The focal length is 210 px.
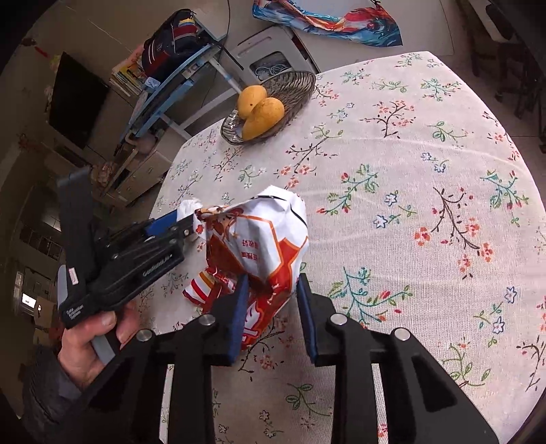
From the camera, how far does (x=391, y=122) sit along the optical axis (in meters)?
0.14

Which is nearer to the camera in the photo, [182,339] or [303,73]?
[182,339]

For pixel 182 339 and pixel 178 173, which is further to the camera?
pixel 178 173

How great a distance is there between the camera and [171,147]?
135.8cm

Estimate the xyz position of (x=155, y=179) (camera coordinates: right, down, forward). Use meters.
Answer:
(-1.025, -0.434, 1.595)

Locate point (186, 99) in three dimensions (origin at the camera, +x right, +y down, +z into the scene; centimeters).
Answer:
(-62.3, -93.6, 121.4)

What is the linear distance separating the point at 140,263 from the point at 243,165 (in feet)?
0.52

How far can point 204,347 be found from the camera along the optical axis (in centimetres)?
6.2

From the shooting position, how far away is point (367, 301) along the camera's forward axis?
10.5 cm

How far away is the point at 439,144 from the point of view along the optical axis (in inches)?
4.35

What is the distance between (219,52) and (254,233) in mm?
1135

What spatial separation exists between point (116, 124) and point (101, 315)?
2207mm

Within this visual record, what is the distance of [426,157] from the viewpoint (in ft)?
0.38

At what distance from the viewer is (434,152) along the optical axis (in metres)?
0.11

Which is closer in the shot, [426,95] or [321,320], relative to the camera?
[321,320]

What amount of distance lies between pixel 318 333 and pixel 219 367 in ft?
0.37

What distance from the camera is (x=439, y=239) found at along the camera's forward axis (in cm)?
9.3
